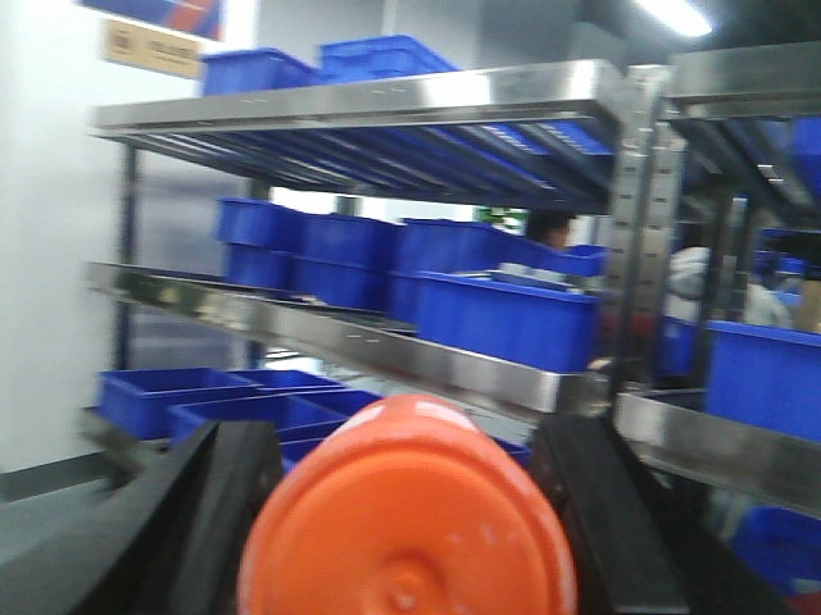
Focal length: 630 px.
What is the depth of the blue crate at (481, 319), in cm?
133.7
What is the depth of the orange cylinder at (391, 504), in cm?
8.8
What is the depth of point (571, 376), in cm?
118.4
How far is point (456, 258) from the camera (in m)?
1.929
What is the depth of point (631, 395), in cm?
110.2
